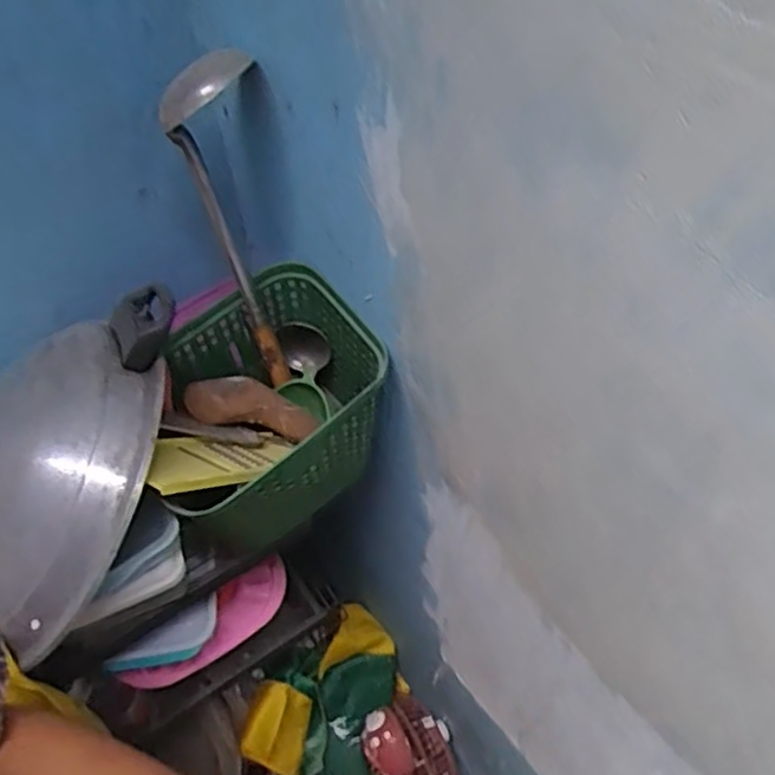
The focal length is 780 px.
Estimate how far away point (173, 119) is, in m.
0.647
